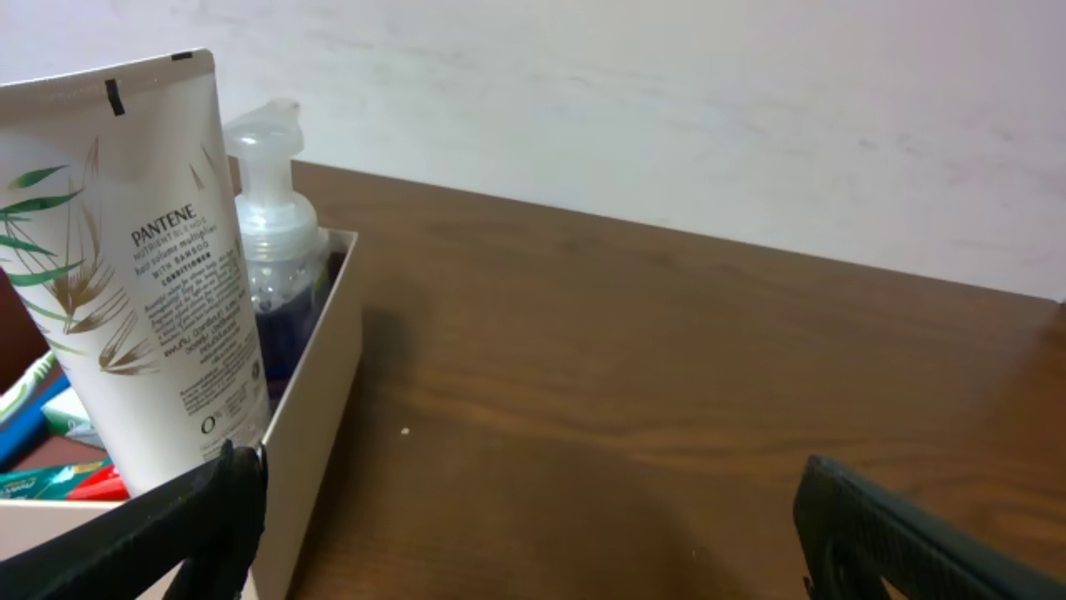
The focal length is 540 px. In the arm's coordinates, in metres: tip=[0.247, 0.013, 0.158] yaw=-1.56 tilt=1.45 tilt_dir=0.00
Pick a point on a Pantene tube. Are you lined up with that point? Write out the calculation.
Pantene tube: at (120, 239)
Spot straight below the gripper: below the image
Offset right in the image ≈ -0.107 m
Offset up in the image ≈ 0.062 m
Image right, in the arm's axes = (cos(yaw), sin(yaw)) = (cos(-1.56), sin(-1.56)) = (0.011, -1.000)
Image up, in the arm's axes = (-sin(yaw), cos(yaw)) = (1.000, 0.011)
Move = offset right × image right + offset up × image up = -0.107 × (0.011, -1.000) + 0.062 × (1.000, 0.011) = (0.061, 0.108) m
New position = tip + move = (0.247, 0.013) + (0.061, 0.108) = (0.308, 0.121) m
Length of the move = √(0.061² + 0.108²) = 0.124 m
Lined up (within 0.02 m)? 0.124 ≥ 0.02, so no
